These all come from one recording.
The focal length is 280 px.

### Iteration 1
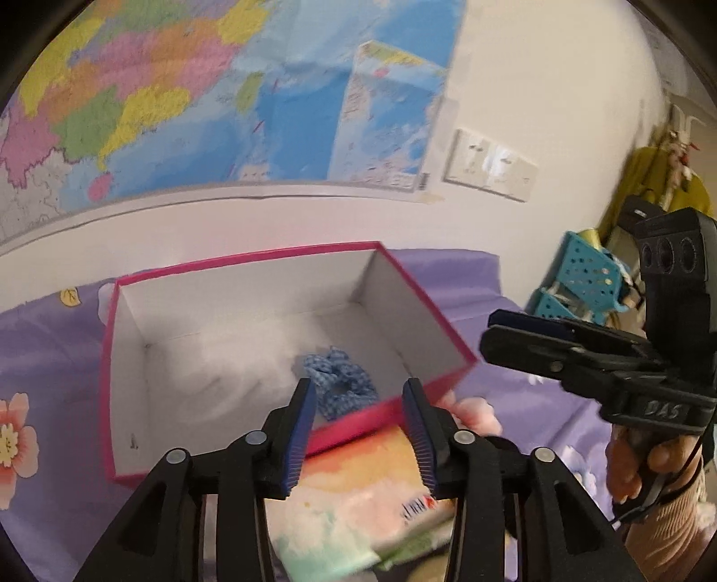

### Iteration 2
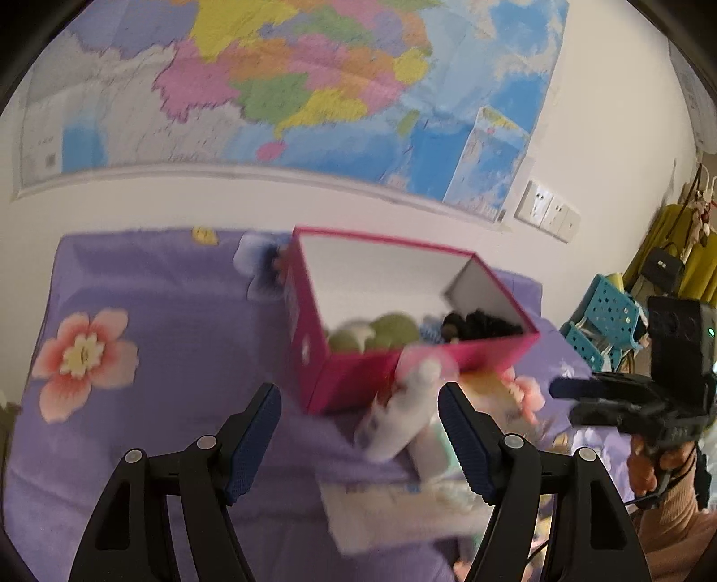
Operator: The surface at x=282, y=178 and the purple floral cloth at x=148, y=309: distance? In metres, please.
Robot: 0.242 m
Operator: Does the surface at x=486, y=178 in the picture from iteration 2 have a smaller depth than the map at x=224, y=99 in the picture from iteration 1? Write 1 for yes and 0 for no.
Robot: 0
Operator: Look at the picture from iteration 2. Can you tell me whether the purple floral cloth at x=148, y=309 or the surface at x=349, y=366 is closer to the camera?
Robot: the surface at x=349, y=366
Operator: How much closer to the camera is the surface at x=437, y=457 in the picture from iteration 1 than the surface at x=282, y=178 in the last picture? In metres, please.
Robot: 0.258 m
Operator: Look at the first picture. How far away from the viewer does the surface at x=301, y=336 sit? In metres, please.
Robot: 0.306 m
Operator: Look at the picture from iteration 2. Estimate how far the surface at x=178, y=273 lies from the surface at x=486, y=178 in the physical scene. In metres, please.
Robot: 0.502 m
